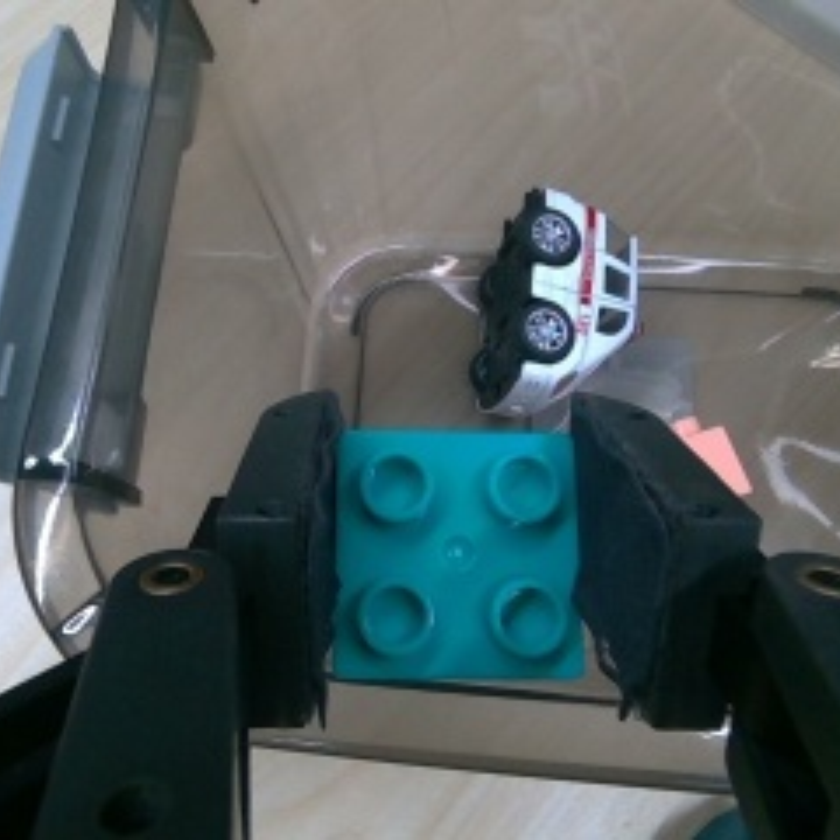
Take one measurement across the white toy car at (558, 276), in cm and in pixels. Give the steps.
True size ≈ 5.9 cm
Opposite edges: (547, 404), (566, 195)
Size in the image = √((566 - 547)² + (404 - 195)²) = 210 px
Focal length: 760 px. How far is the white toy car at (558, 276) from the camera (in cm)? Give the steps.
Distance = focal length × true size / size in the image = 760 × 5.9 / 210 = 21.4 cm
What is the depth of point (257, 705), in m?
0.079
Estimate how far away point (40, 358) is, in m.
0.133
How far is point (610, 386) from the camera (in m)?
0.243
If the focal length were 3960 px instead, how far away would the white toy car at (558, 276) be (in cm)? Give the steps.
Distance = focal length × true size / size in the image = 3960 × 5.9 / 210 = 111.3 cm
